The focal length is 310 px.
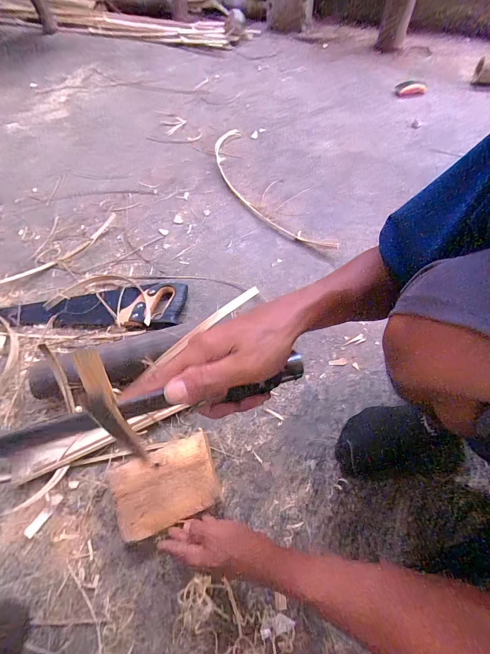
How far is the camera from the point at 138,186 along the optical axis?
903 mm

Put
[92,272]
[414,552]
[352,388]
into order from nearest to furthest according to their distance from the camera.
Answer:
[414,552], [352,388], [92,272]

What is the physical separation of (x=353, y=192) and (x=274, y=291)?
1.347 feet

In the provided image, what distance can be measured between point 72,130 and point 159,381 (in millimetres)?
1231

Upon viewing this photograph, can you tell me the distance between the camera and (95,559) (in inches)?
19.39

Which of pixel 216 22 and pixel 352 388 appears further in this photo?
pixel 216 22

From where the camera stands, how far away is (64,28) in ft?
4.50

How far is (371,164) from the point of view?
2.993 feet

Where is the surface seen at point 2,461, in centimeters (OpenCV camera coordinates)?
(-43.6, 24.1, 55.1)

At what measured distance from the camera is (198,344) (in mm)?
247

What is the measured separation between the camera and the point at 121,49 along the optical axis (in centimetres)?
129.2

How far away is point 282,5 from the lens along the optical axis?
1.35 m

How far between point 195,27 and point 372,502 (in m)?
1.97

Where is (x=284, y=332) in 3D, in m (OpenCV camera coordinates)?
(0.033, 0.005, 0.258)

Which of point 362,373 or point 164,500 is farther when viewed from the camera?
point 362,373

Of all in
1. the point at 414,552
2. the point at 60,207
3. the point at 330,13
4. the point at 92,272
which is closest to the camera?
the point at 414,552

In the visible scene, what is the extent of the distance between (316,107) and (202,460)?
4.041 feet

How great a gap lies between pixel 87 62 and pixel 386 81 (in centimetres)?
118.7

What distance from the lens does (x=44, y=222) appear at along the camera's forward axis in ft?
2.77

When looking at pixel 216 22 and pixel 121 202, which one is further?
pixel 216 22

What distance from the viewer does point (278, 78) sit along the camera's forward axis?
1.20m

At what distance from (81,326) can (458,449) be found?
784 mm

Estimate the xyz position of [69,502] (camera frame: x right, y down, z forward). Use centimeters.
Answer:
(-30.2, 30.2, 52.7)
